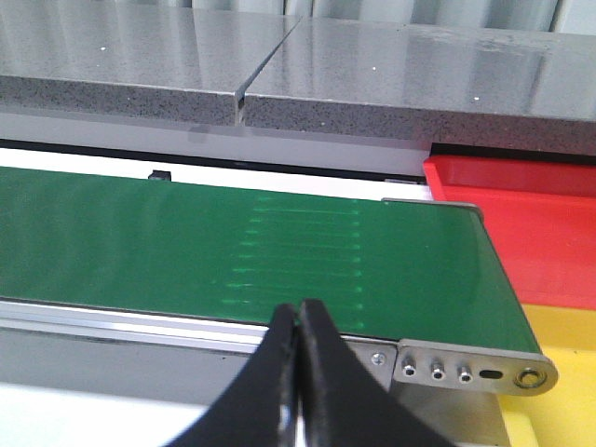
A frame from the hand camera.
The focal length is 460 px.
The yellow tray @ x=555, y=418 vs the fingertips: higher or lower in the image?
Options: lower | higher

lower

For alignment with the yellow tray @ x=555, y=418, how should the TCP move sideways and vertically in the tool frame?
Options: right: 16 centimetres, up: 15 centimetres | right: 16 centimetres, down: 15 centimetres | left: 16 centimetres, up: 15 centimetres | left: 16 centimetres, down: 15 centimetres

right: 16 centimetres, down: 15 centimetres

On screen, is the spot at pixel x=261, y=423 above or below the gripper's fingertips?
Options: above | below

below

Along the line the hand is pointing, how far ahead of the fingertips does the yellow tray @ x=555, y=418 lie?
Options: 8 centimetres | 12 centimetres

12 centimetres

